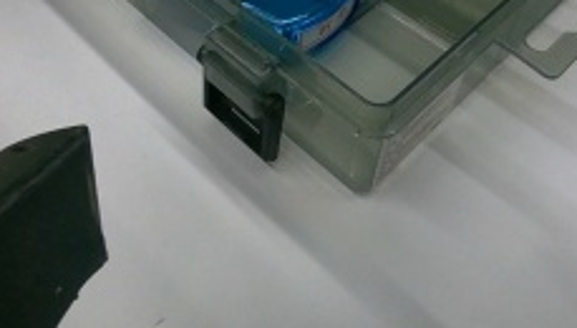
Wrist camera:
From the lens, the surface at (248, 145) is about 151 millimeters away.
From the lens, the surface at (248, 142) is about 150 millimeters away.
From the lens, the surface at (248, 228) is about 144 millimeters away.
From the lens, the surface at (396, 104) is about 112 millimeters away.
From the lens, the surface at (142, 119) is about 162 millimeters away.
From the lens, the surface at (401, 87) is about 165 millimeters away.
